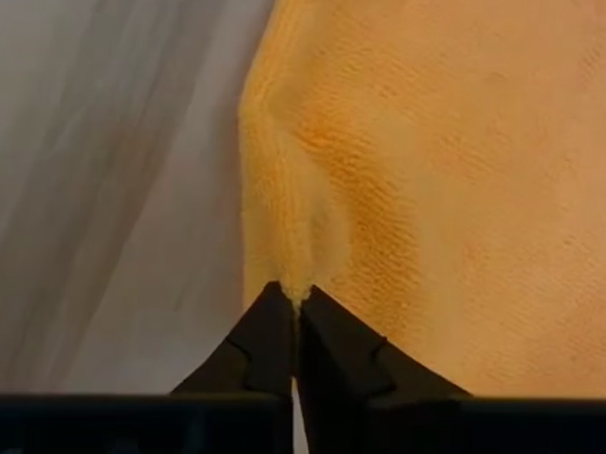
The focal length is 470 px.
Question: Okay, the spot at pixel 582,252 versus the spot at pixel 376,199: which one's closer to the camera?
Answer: The spot at pixel 376,199.

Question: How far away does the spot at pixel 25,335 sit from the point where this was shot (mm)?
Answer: 100 mm.

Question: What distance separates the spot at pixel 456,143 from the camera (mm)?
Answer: 124 mm.

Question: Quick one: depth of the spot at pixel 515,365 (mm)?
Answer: 141 mm.

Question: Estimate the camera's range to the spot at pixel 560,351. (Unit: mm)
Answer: 147 mm.

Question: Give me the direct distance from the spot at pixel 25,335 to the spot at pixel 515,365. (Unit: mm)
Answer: 133 mm.

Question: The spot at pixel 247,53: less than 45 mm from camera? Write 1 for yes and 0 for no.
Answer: 0

